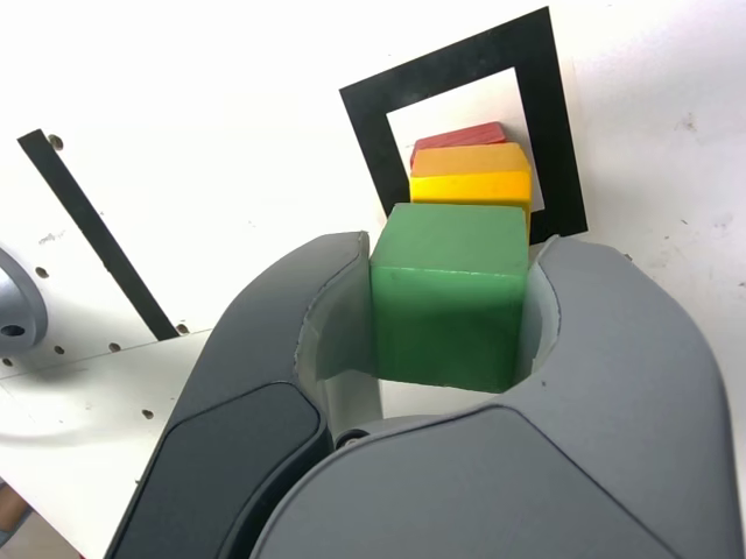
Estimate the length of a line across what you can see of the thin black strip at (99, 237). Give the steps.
Actual span ≈ 14.9 cm
Endpoints: (28, 134), (169, 338)
Apparent span = √((169 − 28)² + (338 − 134)²) = 248 px
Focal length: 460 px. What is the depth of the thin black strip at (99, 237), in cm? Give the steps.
Depth = focal length × actual span ÷ apparent span = 460 × 14.9 ÷ 248 = 27.6 cm
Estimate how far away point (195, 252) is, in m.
0.280
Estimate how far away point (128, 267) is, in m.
0.295
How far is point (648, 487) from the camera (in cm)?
5.2
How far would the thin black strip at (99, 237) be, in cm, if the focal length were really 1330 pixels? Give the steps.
Depth = focal length × actual span ÷ apparent span = 1330 × 14.9 ÷ 248 = 79.9 cm
